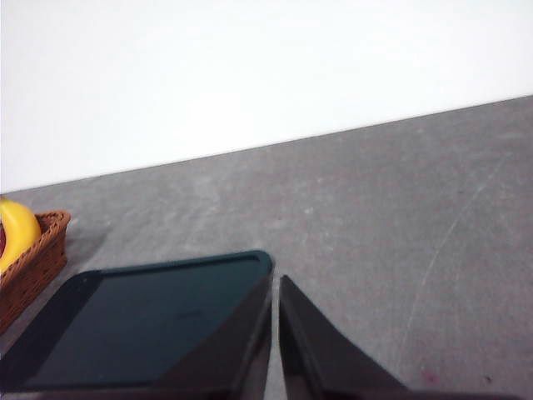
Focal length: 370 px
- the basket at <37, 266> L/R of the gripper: left
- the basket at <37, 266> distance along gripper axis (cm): 30
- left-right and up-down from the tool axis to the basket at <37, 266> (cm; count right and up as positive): (-29, -17)
